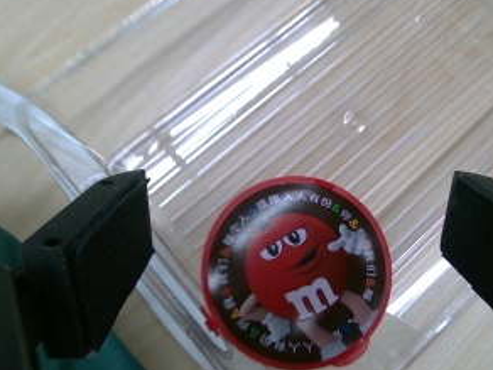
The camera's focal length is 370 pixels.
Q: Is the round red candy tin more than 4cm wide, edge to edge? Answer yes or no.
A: yes
